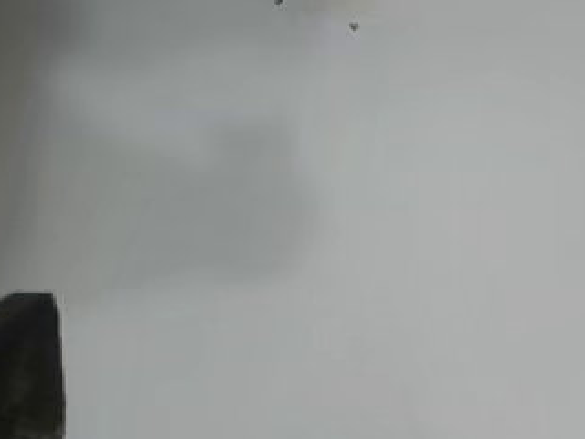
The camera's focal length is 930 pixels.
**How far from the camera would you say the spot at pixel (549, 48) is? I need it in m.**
The depth is 0.383 meters.

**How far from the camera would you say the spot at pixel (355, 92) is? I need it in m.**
The depth is 0.392 meters.

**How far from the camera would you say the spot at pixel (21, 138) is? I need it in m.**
The depth is 0.408 meters.

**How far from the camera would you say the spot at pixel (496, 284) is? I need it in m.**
The depth is 0.371 meters.

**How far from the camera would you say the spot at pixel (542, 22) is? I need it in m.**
The depth is 0.385 meters.

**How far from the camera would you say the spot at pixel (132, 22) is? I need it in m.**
The depth is 0.410 meters.

